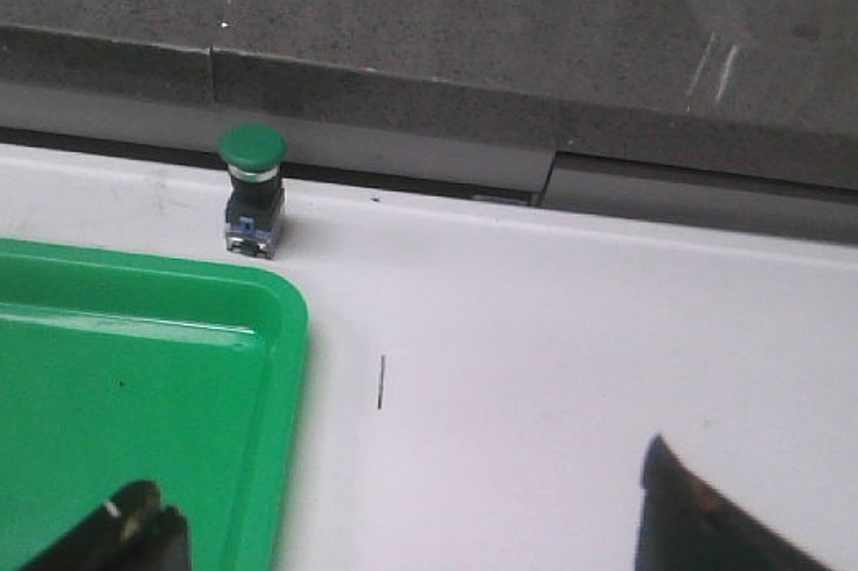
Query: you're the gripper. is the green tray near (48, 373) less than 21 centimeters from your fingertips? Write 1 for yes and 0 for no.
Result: 0
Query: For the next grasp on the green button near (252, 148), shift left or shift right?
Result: left
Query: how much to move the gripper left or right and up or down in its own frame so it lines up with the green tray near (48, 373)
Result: 7.4 inches left and 4.4 inches down
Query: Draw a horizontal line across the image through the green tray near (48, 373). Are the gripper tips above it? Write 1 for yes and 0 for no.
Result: 0
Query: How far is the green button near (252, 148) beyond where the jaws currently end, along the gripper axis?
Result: 14.6 inches
